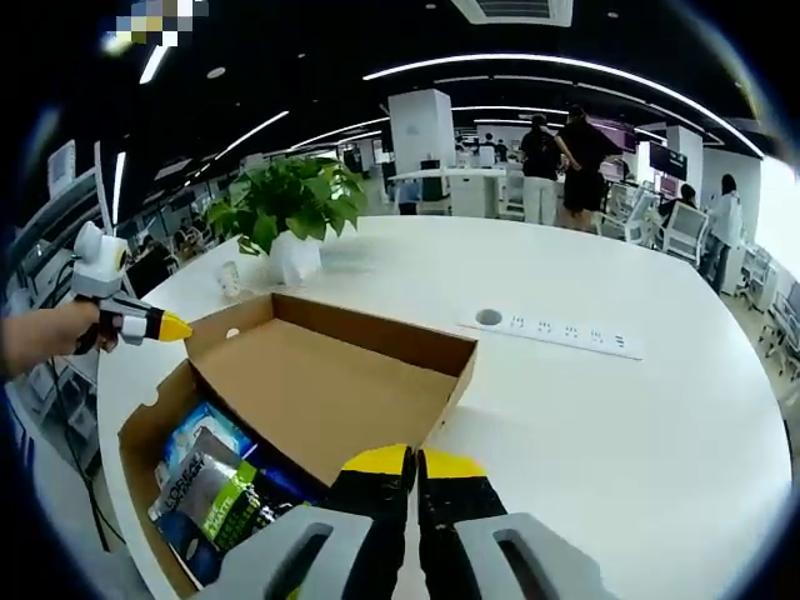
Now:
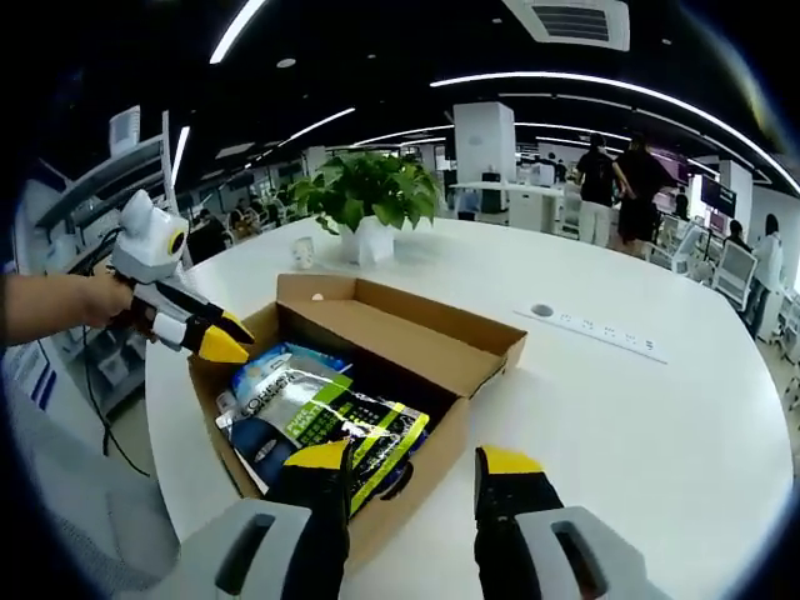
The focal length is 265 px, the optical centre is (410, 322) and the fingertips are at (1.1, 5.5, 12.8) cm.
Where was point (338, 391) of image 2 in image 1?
[252, 472]
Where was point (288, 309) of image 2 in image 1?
[196, 369]
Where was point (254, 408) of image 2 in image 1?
[175, 498]
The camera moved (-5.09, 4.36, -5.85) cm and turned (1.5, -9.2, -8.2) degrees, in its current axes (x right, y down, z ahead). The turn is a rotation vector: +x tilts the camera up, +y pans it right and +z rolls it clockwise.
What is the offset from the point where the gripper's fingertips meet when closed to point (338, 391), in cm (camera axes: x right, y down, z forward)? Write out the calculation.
Match in image 1: (252, 472)
Lens distortion: too large to triangulate
Depth by eye ≈ 21.3 cm
Right of the camera ≈ -6.1 cm
Down from the camera ≈ 5.8 cm
Offset = (right, down, depth) - fingertips = (-6.1, 5.8, 21.3) - (1.1, 5.5, 12.8) = (-7.2, 0.3, 8.5) cm
Between the fingers? no
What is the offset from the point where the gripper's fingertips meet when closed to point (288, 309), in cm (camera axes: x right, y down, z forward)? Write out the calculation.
Match in image 1: (196, 369)
Lens distortion: too large to triangulate
Depth by eye ≈ 31.3 cm
Right of the camera ≈ -15.7 cm
Down from the camera ≈ -1.7 cm
Offset = (right, down, depth) - fingertips = (-15.7, -1.7, 31.3) - (1.1, 5.5, 12.8) = (-16.8, -7.2, 18.5) cm
Between the fingers? no
